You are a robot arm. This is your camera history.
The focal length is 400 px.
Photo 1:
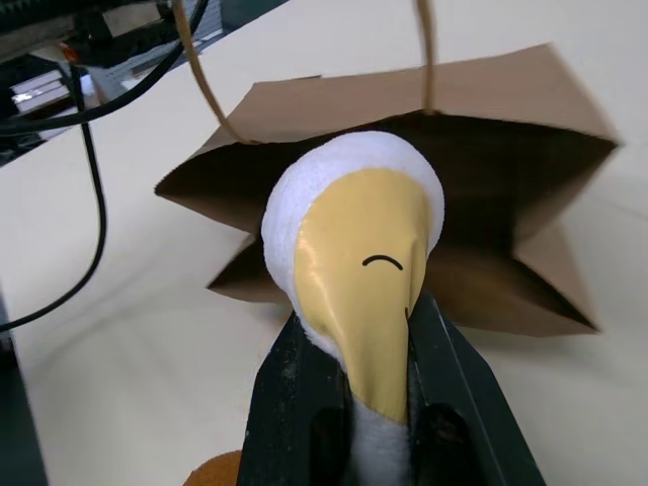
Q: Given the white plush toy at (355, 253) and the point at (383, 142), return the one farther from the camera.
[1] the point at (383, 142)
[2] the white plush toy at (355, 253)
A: 1
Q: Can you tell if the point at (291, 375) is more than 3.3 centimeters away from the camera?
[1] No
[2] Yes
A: 2
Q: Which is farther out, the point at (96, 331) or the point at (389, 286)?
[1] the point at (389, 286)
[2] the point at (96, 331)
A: 2
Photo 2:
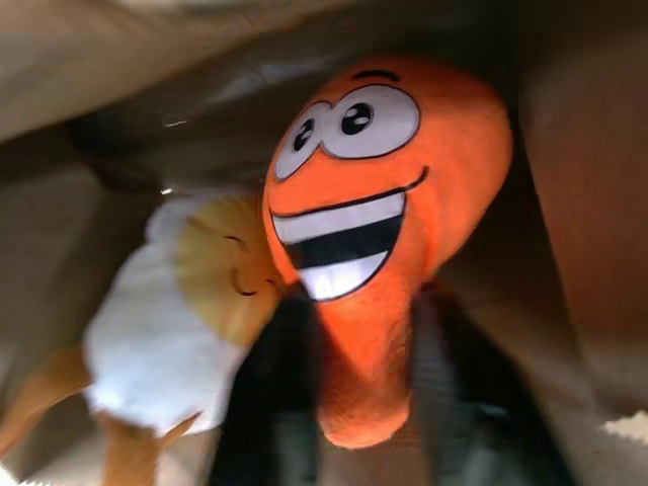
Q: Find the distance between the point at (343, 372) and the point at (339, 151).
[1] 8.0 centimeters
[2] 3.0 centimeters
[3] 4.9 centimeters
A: 3
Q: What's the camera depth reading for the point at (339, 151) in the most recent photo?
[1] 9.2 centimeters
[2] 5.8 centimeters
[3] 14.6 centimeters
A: 1
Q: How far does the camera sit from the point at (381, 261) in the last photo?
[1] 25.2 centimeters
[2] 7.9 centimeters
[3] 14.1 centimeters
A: 2
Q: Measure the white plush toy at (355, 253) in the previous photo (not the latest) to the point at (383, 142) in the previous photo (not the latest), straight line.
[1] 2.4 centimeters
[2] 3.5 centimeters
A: 2
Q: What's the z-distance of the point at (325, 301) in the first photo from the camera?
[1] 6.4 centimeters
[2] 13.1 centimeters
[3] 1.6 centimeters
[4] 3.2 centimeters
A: 1
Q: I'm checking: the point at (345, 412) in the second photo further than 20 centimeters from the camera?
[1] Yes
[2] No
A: 2
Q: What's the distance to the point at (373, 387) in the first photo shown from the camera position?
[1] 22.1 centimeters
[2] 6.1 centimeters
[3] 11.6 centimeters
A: 2
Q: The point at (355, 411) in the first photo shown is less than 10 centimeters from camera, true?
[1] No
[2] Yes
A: 2
